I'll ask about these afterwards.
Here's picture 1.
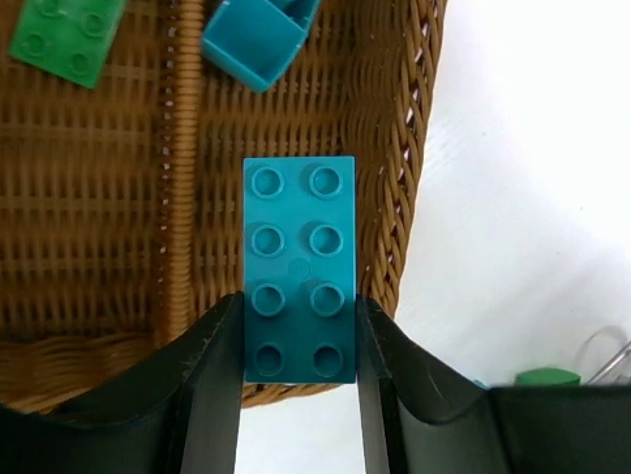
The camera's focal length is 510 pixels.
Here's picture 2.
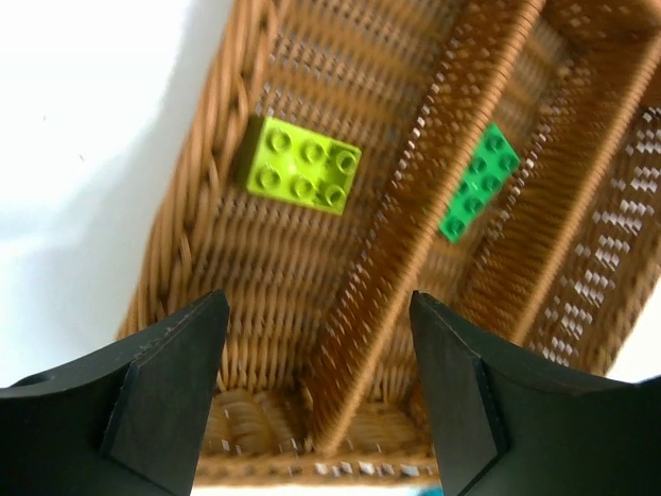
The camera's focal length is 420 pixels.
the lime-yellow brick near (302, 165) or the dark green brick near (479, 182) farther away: the dark green brick
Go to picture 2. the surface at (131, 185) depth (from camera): 18.0 cm
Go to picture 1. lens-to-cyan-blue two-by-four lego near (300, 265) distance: 14.1 cm
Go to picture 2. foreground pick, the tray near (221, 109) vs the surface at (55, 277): the tray near (221, 109)
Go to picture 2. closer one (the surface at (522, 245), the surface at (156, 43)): the surface at (156, 43)
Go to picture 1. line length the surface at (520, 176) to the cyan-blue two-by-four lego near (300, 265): 24.9 cm
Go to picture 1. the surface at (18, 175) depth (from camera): 21.8 cm
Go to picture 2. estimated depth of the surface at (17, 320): 17.9 cm
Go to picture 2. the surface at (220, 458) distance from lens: 17.2 cm
